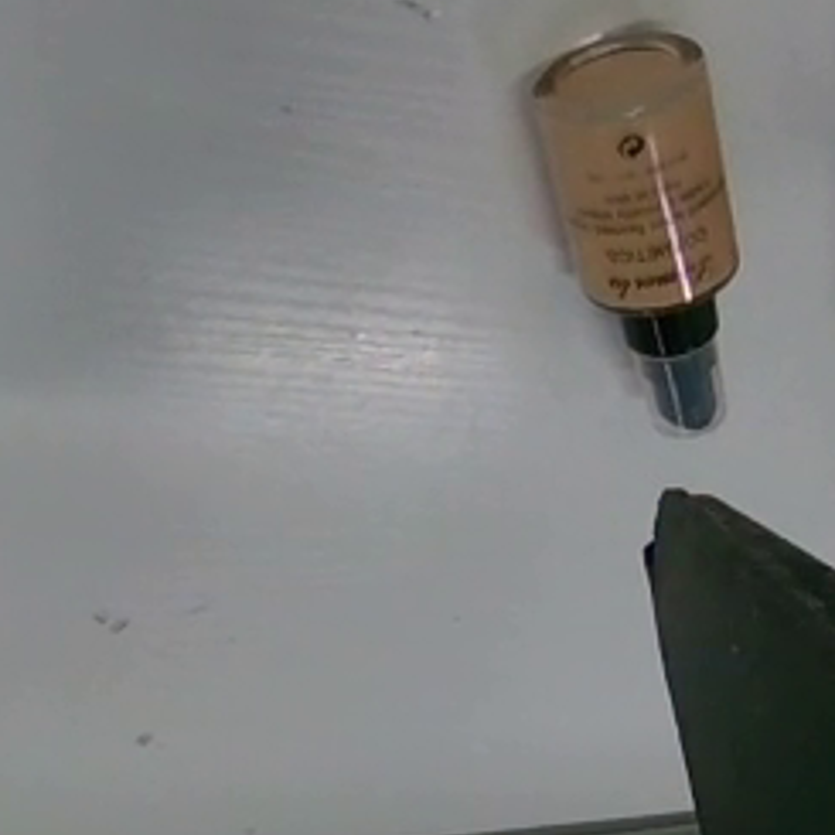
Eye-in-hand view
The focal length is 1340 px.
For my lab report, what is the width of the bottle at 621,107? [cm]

It measures about 3.4 cm.

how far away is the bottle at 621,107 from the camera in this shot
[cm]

Estimated at 27.1 cm.

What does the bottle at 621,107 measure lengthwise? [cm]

It comes to about 9.8 cm.

